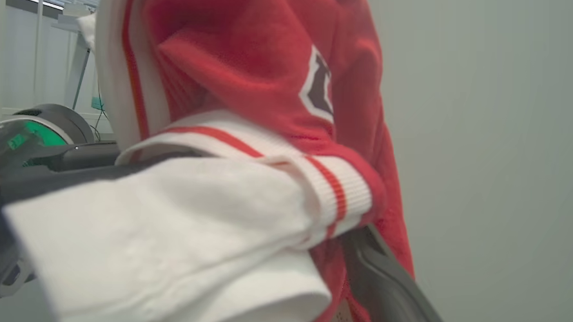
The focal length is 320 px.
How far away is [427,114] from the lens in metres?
0.627

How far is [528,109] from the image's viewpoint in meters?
0.561

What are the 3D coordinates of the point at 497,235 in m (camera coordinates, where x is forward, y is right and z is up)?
(0.598, 0.386, -0.137)

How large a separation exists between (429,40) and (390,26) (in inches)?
3.16

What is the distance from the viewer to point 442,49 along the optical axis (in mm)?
605

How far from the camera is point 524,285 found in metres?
0.587

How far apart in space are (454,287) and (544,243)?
175 mm

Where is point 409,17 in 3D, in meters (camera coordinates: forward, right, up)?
(0.622, 0.238, 0.280)

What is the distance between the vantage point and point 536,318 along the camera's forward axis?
58.3 cm

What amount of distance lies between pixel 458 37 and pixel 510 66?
101 mm

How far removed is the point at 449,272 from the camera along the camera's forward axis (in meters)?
0.638

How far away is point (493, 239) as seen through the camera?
601mm

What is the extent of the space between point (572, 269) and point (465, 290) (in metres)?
0.175

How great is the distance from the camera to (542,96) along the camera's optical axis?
551mm

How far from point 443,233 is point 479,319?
0.177 m

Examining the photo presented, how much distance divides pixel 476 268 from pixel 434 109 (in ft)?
1.029

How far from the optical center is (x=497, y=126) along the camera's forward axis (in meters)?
0.582

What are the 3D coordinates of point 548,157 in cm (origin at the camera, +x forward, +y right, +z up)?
(55.6, 44.8, 0.6)
